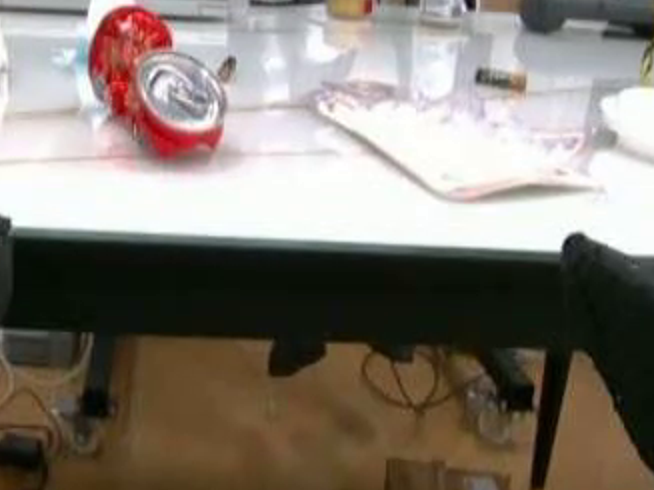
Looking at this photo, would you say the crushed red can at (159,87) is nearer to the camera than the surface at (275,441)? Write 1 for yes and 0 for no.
1
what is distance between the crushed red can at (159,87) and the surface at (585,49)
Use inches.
23.5 inches.
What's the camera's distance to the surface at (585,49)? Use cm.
79.4 centimetres.
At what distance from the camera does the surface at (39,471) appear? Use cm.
129.8 centimetres.
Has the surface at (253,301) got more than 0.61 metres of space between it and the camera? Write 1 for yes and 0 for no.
0
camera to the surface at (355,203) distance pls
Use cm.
32.5 centimetres.
